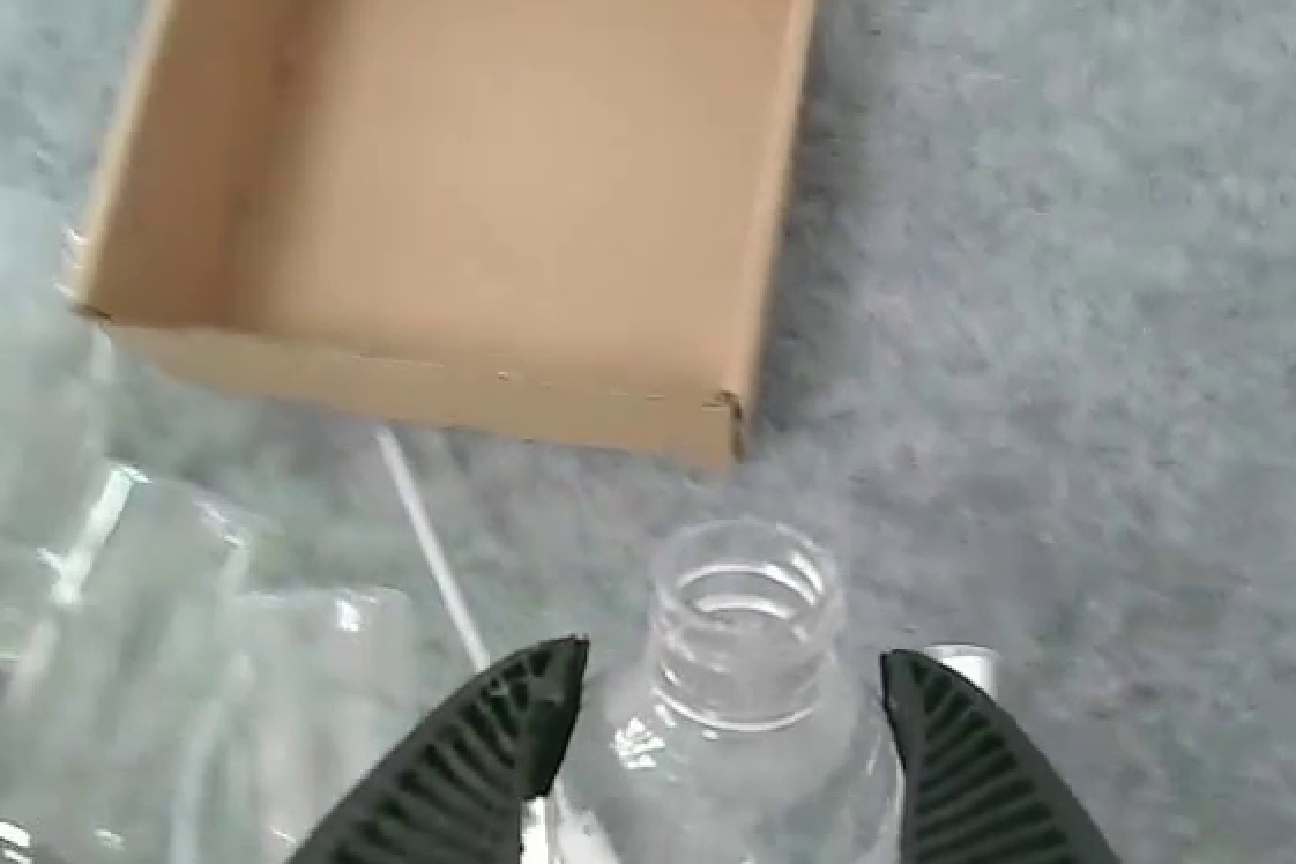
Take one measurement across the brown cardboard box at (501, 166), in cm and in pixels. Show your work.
True size ~ 15.9 cm
Edges: (120, 110), (781, 208)
Size in the image = sqrt((781 - 120)**2 + (208 - 110)**2) = 668 px
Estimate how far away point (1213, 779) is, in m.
0.272
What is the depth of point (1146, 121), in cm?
33.3
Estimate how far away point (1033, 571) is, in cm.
28.7
